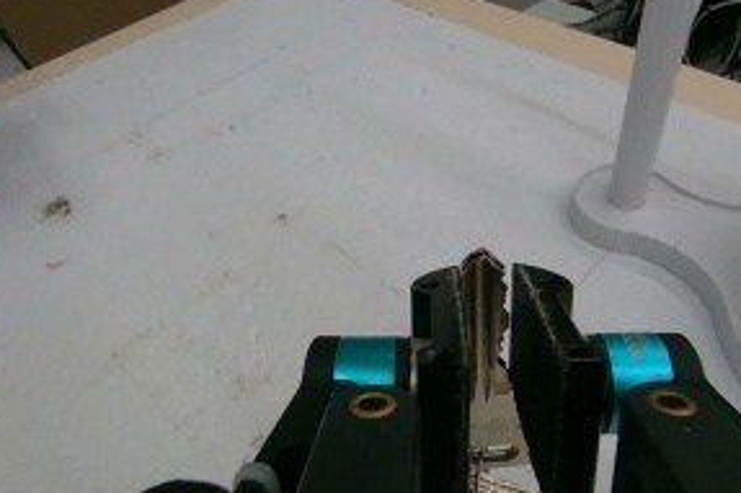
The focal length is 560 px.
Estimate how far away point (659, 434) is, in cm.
6.3
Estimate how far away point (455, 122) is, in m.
0.39
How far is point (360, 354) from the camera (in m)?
0.09
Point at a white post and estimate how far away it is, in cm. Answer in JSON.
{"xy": [659, 34], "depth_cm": 23.6}
